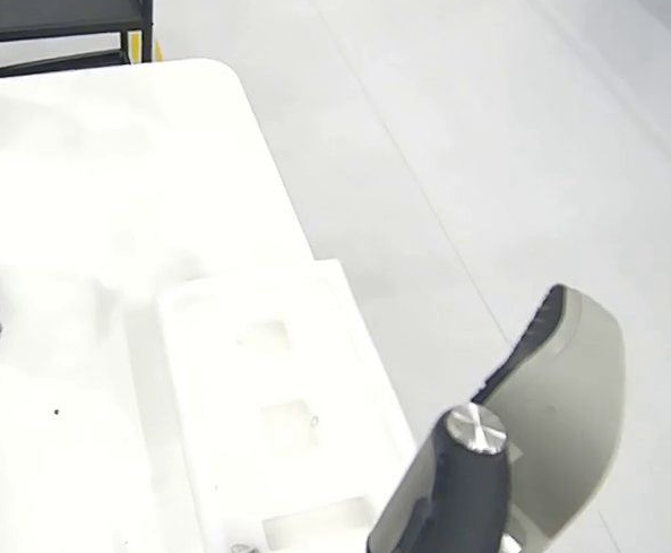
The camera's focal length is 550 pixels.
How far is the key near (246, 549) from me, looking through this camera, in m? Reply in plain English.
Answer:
It's about 0.425 m away.
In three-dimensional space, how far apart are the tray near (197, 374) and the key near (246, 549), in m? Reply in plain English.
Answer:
About 0.150 m apart.
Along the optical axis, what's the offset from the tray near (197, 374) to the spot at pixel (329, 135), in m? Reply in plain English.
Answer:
Looks like 1.162 m.
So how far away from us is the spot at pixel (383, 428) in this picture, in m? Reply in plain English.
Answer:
Somewhere near 0.517 m.
